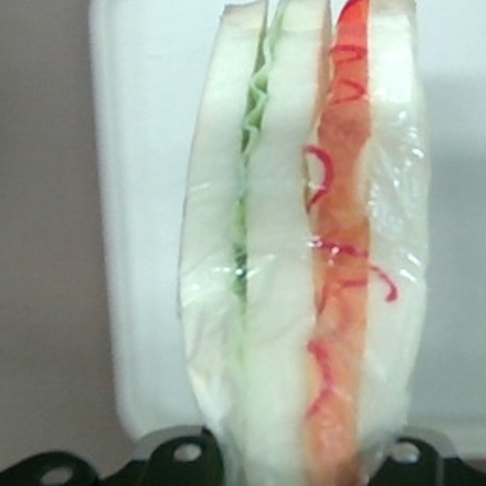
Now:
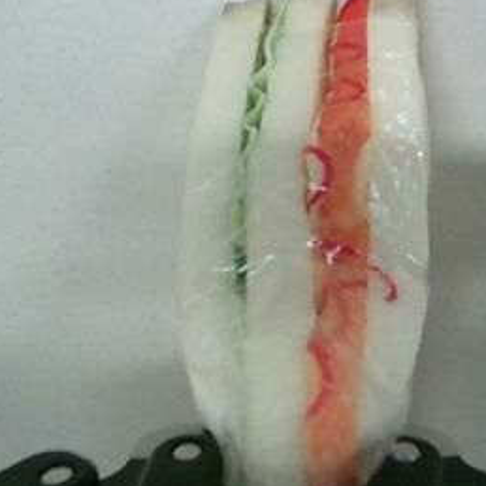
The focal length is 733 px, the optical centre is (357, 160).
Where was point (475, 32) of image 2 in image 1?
out of view
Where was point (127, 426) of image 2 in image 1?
hidden
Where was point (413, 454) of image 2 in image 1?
on the gripper
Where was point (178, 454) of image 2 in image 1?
on the gripper
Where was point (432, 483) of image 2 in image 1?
on the gripper
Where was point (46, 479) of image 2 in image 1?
on the gripper
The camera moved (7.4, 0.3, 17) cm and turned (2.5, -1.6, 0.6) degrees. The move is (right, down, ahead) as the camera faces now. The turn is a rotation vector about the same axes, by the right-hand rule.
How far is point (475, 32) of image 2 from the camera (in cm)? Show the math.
Match in image 1: out of view, so can't triangulate
Depth ≈ 19.4 cm
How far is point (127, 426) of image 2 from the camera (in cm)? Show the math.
Match in image 1: hidden, so can't triangulate
Depth ≈ 21.2 cm
